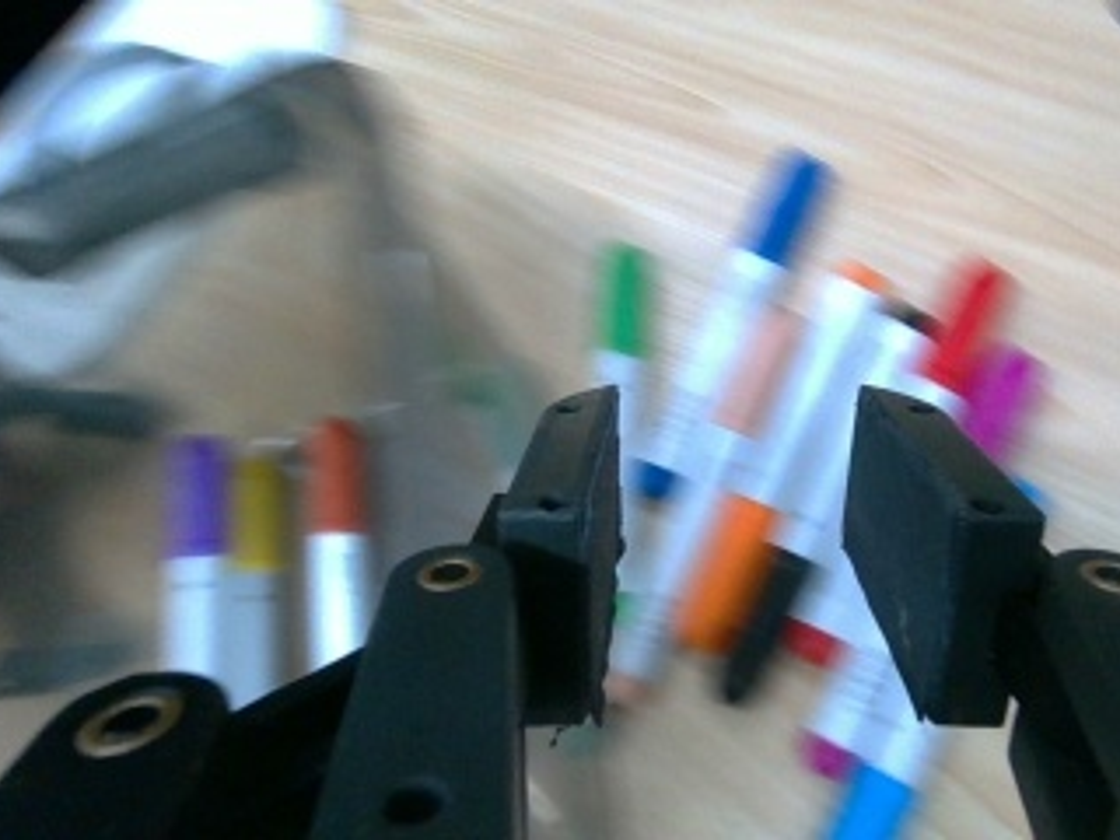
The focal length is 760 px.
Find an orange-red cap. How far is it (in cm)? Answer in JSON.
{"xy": [334, 446], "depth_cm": 29.1}
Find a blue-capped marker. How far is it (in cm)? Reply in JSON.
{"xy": [750, 285], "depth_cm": 26.0}
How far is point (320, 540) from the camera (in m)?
0.277
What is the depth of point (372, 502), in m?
0.285
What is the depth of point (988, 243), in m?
0.257
